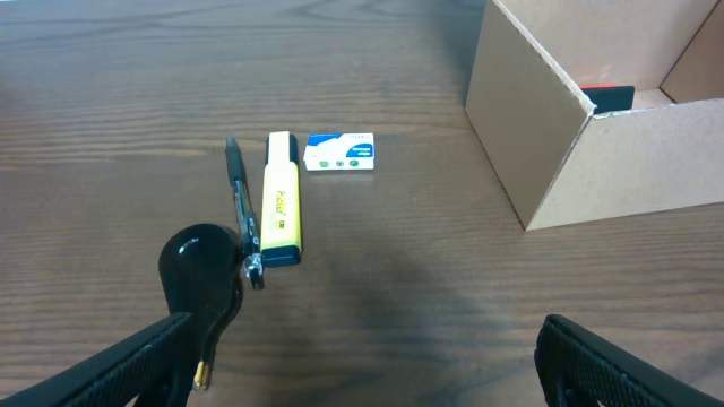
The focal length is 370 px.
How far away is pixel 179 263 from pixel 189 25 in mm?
354

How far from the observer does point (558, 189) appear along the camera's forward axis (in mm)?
215

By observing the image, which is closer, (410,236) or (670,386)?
(670,386)

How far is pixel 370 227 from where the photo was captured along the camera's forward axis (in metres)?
0.25

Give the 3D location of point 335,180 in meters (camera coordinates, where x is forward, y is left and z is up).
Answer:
(0.281, 0.023, 0.018)

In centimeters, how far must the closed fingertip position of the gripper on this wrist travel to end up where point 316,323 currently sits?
12.7

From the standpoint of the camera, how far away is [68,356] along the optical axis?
20.6 centimetres

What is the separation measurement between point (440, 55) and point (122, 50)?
0.36 m

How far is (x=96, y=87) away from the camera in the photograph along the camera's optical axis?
0.37 meters

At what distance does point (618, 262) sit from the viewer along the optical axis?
231 mm

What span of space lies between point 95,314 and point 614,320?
1.009ft

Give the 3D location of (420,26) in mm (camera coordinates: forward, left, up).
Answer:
(425, -63, 206)

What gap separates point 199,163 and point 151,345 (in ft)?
0.81

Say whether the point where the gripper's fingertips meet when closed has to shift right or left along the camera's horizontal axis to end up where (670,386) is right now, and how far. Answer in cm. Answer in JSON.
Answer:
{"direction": "right", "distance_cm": 5.1}

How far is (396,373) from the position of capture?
0.642 feet

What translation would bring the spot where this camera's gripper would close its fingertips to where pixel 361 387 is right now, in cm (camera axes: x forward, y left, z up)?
(9.7, 0.1, -6.3)

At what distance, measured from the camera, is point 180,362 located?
0.09 meters

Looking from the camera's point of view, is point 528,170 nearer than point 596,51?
Yes

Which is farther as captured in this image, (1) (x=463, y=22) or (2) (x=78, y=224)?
(1) (x=463, y=22)

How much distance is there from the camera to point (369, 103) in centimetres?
33.8

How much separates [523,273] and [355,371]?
0.12m

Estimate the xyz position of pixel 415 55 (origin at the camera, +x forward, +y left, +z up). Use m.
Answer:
(0.387, -0.053, 0.156)

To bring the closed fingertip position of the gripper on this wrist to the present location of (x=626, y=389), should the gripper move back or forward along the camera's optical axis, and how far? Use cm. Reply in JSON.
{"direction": "back", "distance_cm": 3.1}

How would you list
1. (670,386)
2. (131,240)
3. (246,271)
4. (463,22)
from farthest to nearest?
(463,22)
(131,240)
(246,271)
(670,386)

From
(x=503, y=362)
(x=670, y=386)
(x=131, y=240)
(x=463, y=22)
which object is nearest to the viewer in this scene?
(x=670, y=386)

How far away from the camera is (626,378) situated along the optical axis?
0.210 feet

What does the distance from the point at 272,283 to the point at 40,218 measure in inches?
7.42
